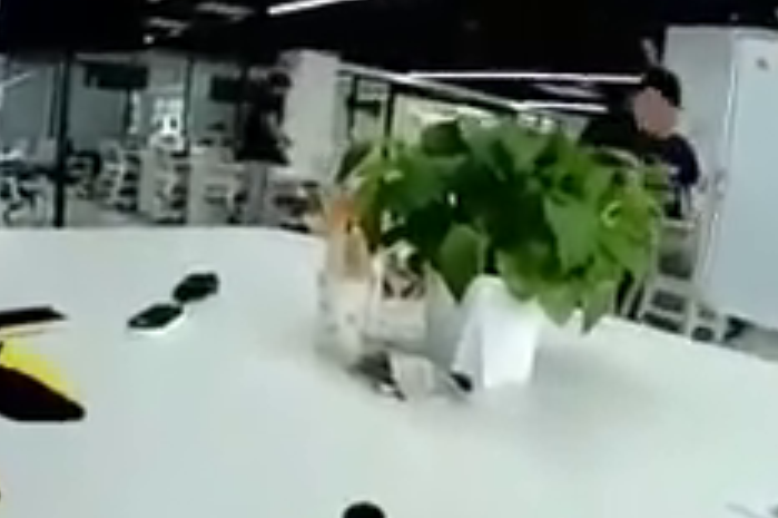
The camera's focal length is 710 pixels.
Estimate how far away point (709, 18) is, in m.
4.575
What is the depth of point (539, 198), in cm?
69.6
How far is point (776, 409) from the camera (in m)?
0.810
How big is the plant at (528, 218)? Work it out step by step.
True size ≈ 37.0 cm
Endpoints: (346, 175), (655, 248)
Size in pixels = √((655 − 346)² + (248 − 175)²) = 318 px
